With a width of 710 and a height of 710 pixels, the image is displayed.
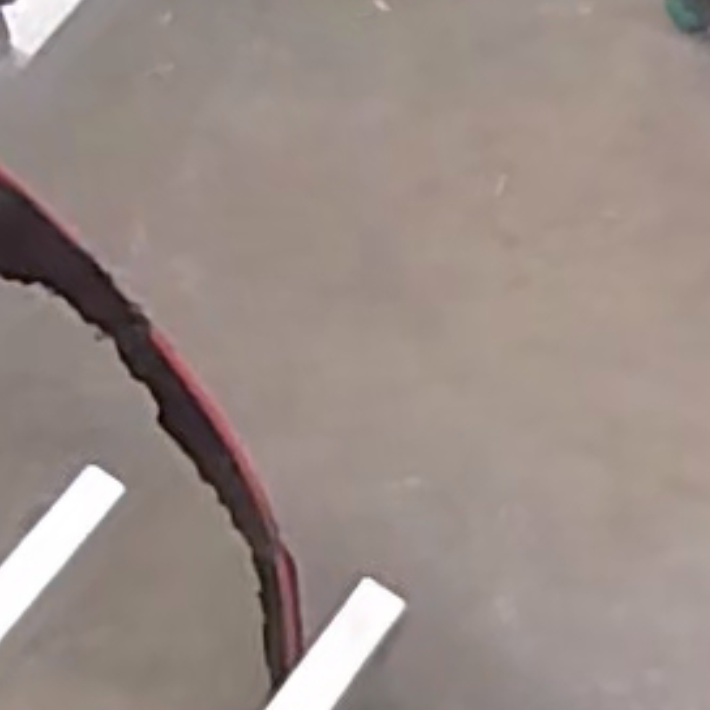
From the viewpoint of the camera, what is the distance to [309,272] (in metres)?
1.569

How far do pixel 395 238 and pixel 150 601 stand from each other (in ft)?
1.432

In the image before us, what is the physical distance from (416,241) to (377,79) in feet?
0.659

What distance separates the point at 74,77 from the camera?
165.6cm

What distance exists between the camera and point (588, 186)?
1.604 metres

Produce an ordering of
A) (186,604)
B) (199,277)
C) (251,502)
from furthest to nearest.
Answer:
(199,277)
(186,604)
(251,502)

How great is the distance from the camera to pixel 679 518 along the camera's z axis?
1.418m

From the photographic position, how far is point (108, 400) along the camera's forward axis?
153.3 centimetres

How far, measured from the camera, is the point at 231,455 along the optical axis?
1224mm

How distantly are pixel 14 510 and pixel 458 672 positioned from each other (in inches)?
16.98

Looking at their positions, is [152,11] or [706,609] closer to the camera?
[706,609]

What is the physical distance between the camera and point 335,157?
163.6 cm

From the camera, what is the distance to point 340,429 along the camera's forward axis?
149.0cm

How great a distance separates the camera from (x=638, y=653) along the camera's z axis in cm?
135.0

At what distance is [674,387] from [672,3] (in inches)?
17.14

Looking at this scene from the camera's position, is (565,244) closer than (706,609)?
No

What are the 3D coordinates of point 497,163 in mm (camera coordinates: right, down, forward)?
(144, -194, 1626)

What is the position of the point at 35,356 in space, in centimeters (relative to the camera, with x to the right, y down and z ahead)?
(-30.3, 0.1, 152.1)

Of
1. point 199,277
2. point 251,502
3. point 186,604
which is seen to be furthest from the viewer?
point 199,277

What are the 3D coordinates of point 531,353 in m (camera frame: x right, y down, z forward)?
(0.167, -0.001, 1.527)

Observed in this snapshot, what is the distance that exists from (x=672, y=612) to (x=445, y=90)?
606 mm

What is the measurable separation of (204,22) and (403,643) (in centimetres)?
70.3

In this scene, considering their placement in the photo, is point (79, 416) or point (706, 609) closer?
point (706, 609)
